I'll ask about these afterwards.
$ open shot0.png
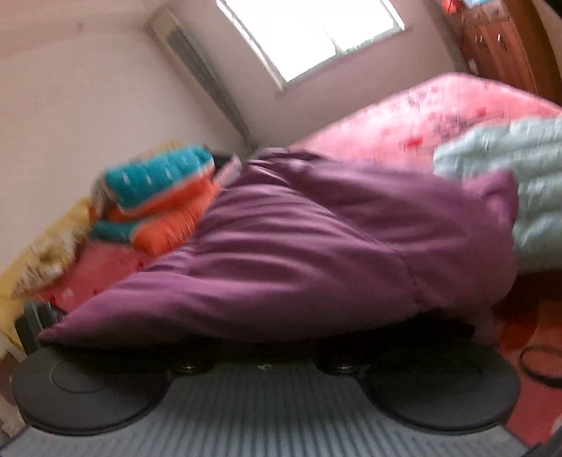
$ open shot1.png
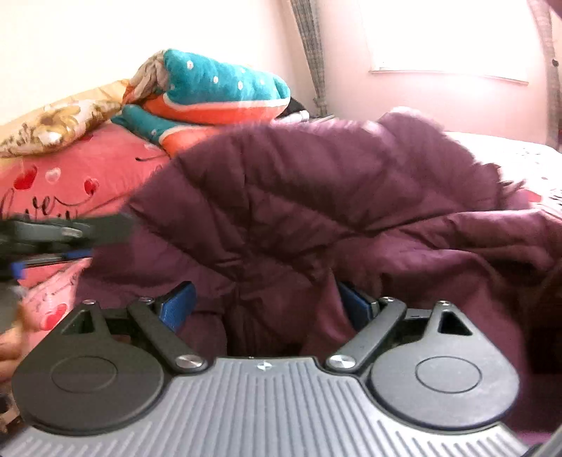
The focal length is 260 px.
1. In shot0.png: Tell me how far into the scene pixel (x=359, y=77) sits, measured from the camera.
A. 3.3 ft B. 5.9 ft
B
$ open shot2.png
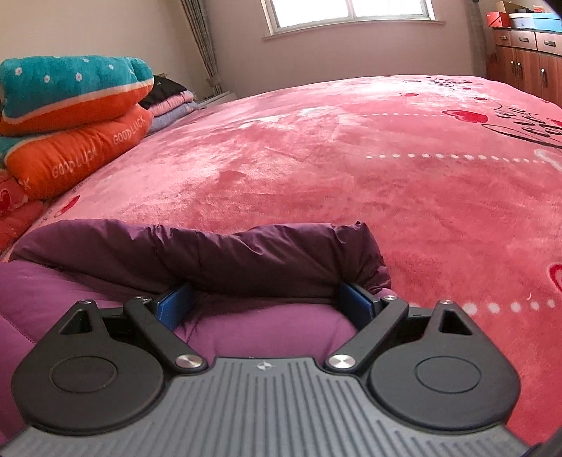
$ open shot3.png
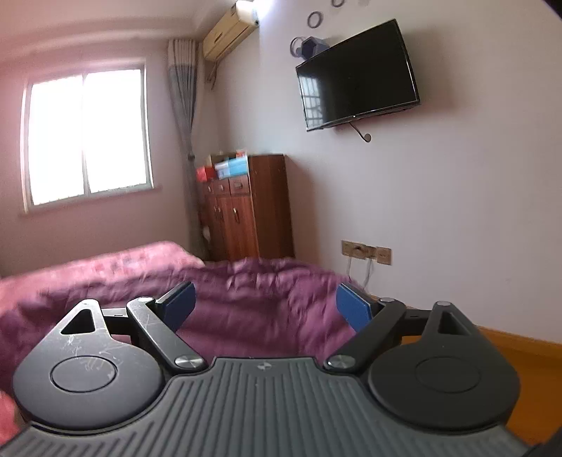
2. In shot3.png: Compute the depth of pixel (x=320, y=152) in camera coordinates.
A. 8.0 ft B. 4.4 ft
B
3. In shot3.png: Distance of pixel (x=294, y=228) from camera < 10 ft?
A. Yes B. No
A
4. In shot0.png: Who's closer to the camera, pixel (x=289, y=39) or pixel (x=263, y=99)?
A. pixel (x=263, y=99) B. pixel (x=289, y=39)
B
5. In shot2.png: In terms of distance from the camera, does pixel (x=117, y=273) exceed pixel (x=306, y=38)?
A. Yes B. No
B
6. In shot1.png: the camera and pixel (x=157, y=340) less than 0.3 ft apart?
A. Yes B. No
A
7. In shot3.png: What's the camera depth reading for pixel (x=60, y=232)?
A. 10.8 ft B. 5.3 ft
B
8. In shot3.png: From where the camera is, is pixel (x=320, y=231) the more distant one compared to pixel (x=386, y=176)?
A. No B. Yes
B
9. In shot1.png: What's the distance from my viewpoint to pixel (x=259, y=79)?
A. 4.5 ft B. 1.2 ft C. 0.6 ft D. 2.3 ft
D
